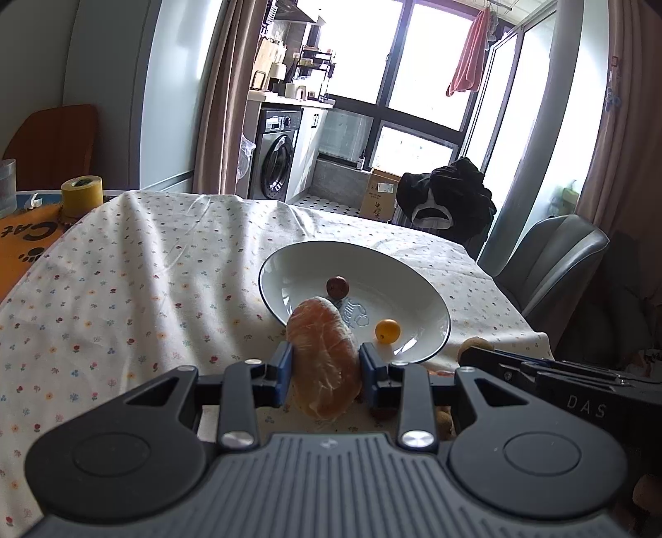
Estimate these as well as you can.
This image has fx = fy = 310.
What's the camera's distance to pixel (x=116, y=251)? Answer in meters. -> 0.328
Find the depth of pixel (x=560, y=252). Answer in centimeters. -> 93.0
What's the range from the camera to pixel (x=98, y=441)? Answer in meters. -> 0.047
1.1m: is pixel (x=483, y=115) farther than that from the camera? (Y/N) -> Y
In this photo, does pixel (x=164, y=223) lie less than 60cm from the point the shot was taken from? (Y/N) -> Y
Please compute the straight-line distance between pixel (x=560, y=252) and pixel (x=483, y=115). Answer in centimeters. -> 162.7
